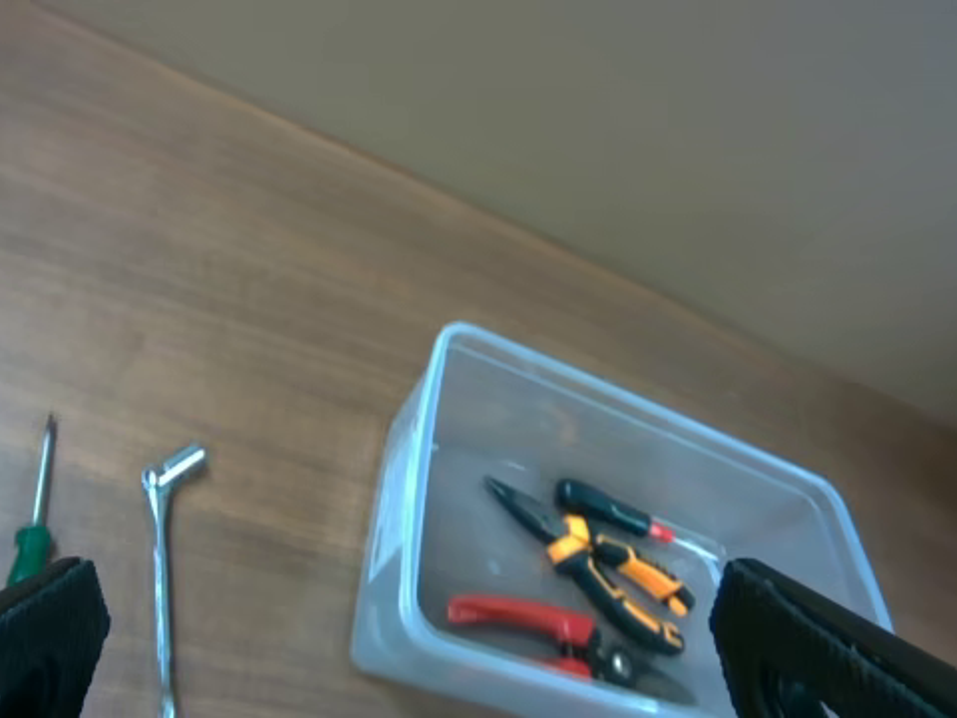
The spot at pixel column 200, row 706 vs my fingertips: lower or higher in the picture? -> lower
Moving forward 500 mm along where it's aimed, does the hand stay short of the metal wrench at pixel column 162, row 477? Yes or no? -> no
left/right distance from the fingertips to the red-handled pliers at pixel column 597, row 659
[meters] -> right: 0.109 m
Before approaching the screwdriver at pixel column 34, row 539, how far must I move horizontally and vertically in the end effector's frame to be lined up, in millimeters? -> left: 174 mm and down: 132 mm
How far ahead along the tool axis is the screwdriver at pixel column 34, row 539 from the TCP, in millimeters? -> 158 mm
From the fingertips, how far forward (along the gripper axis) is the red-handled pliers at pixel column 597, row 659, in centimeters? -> 19.4 cm
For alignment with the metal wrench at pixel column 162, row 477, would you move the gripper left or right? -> left
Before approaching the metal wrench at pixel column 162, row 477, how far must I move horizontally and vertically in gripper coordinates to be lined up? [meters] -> left: 0.132 m and down: 0.132 m
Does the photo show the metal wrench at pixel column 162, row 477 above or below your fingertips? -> above
